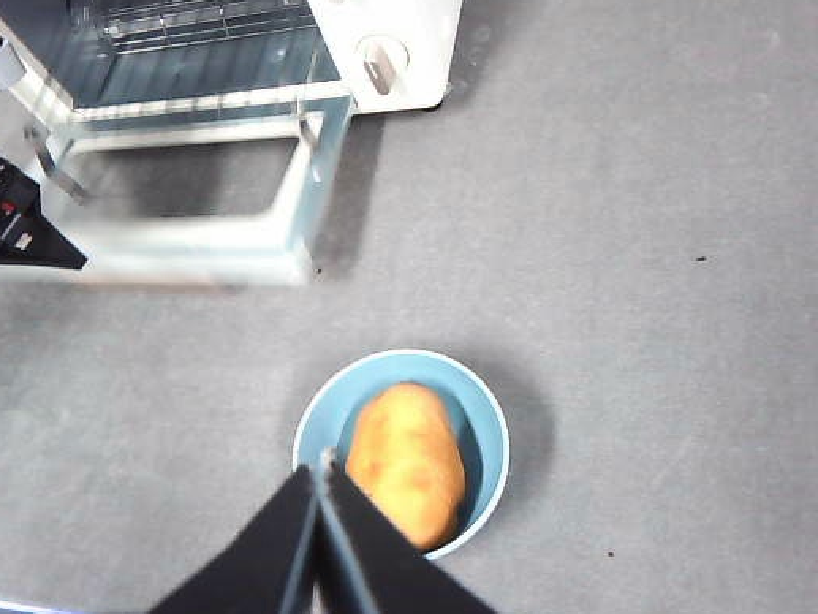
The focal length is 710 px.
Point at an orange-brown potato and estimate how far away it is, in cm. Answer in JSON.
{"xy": [404, 462], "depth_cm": 37.7}
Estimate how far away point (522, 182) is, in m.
0.496
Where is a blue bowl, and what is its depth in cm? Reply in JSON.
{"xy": [475, 412], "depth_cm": 40.6}
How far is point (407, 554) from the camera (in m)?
0.095
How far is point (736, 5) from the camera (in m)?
0.498
